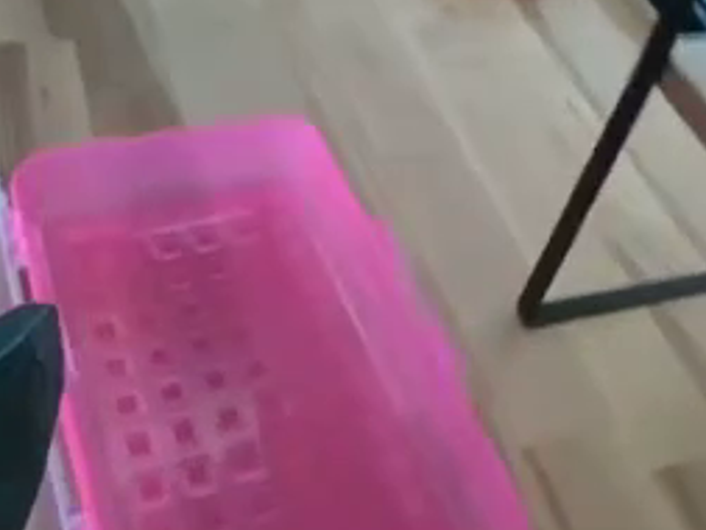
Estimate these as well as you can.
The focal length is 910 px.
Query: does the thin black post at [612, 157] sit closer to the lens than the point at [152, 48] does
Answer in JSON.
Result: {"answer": true}
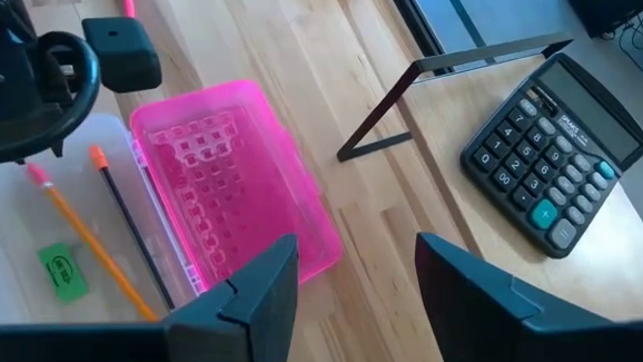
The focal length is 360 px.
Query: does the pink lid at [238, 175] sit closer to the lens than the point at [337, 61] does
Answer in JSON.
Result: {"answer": true}
